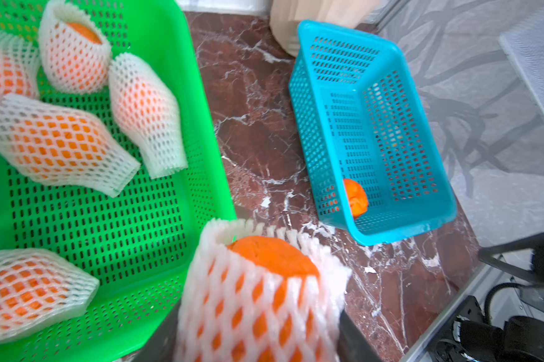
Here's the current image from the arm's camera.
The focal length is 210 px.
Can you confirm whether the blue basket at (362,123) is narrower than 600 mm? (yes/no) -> Yes.
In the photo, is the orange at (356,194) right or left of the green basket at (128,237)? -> Right.
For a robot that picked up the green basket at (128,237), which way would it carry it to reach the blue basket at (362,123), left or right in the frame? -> Right.
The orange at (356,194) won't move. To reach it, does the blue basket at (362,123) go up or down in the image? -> Down.
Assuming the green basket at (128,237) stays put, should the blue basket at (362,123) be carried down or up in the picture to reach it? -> Down.
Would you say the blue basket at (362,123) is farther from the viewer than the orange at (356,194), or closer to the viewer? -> Farther.
